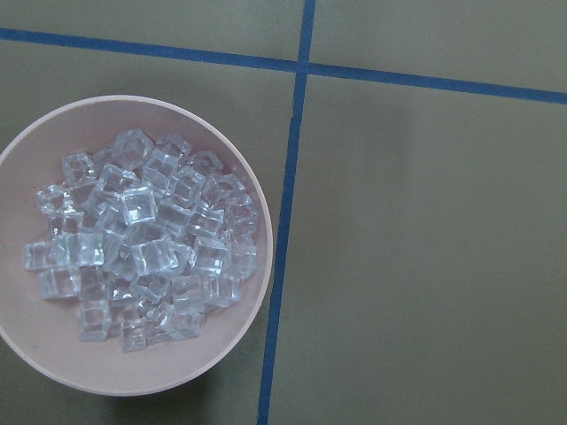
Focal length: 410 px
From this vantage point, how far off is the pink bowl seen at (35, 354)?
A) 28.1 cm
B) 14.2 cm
A
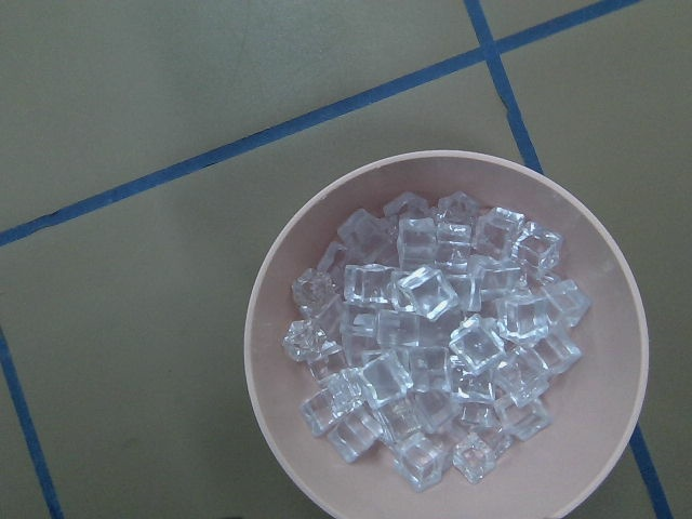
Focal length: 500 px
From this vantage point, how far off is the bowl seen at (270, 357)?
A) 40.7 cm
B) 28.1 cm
B
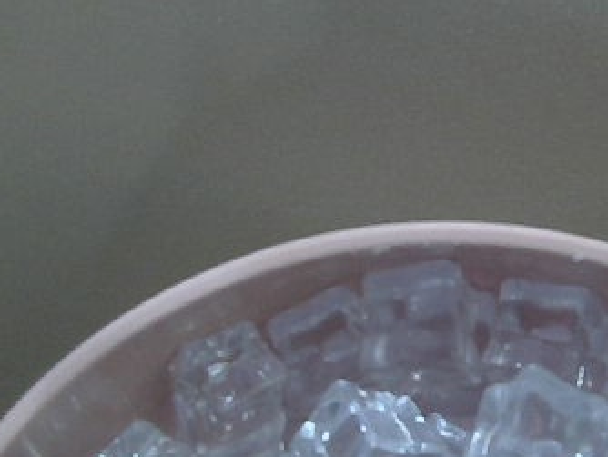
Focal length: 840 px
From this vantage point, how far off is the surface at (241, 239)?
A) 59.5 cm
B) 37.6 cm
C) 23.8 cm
C
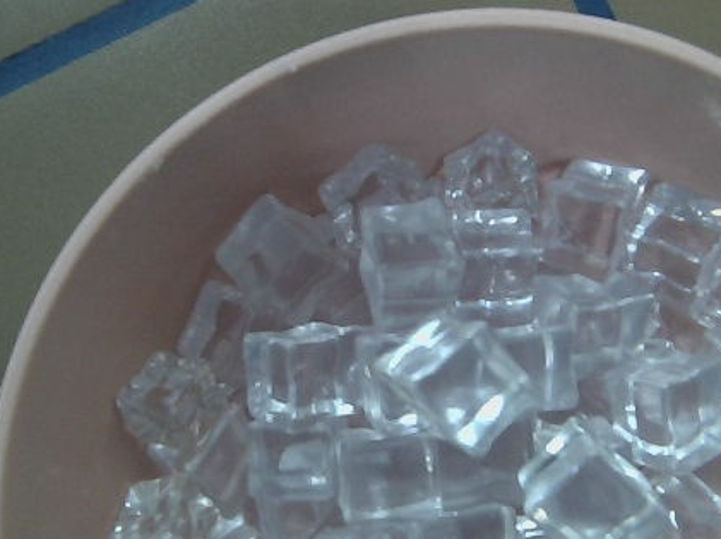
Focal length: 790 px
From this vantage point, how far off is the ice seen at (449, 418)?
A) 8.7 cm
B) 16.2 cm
B
